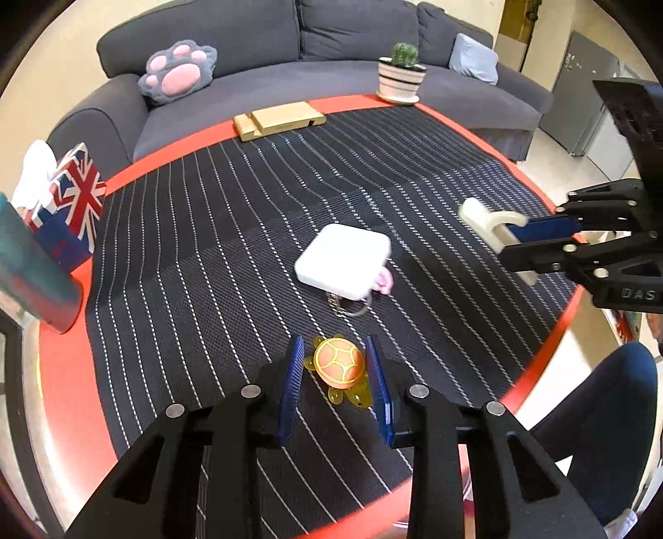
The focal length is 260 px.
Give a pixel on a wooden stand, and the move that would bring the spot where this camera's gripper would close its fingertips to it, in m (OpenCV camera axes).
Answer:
(278,120), offset (-0.080, -0.263, 0.176)

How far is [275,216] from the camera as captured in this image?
8.41 inches

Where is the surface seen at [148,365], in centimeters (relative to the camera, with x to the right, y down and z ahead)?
(-14.0, 6.4, 14.8)

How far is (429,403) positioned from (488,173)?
353 mm

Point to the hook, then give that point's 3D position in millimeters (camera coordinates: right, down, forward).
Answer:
[493, 224], at (98, -35, 132)

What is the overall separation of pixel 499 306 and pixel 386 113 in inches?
14.50

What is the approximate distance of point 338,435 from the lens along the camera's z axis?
0.449 ft

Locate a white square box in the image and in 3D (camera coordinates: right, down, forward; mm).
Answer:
(344,261), at (7, -13, 178)

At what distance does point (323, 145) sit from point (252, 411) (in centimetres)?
31.2

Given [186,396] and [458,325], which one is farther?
[458,325]

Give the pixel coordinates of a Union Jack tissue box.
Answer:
[66, 203]

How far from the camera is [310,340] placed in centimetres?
16.7

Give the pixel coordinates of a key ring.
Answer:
(352, 305)

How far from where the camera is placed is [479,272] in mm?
206

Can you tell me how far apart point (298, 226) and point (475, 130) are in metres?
1.14

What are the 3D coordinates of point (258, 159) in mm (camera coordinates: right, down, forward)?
(-91, -146, 275)

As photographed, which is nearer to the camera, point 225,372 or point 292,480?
point 292,480

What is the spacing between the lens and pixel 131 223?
21.9 cm

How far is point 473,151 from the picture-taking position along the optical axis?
0.33 meters

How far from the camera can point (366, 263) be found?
0.581ft

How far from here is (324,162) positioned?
0.902ft

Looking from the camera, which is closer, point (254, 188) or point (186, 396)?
point (186, 396)

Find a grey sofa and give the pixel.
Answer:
(249, 50)
